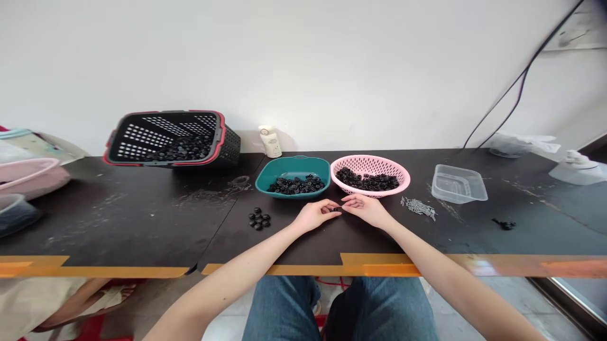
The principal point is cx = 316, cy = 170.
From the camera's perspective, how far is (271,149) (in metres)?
0.648

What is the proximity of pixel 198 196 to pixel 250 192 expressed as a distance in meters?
0.171

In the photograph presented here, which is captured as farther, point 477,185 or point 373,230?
point 477,185

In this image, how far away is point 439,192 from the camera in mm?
463

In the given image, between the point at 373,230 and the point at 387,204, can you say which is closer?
the point at 373,230

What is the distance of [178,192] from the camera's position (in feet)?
1.703

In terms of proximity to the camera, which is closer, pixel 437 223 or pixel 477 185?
pixel 437 223

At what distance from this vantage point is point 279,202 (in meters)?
0.496

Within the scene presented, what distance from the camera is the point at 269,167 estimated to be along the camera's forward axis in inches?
20.13

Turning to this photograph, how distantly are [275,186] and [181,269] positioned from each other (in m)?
0.304

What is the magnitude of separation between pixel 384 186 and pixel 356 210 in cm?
14.3

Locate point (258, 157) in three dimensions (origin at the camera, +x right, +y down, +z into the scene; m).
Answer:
(-0.269, -0.083, 0.696)

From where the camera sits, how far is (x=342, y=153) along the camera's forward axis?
28.54 inches

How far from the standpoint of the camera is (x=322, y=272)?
0.302 meters

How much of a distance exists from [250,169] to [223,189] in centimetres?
15.0

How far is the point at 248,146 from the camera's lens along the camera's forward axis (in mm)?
681

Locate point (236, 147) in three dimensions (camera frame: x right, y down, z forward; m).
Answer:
(-0.329, -0.127, 0.619)

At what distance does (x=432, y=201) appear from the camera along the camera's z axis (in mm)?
451

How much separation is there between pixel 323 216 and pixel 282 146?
0.493 metres

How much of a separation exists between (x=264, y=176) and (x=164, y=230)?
0.310 m

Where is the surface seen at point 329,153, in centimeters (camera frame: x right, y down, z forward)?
(6.4, -10.8, 72.7)
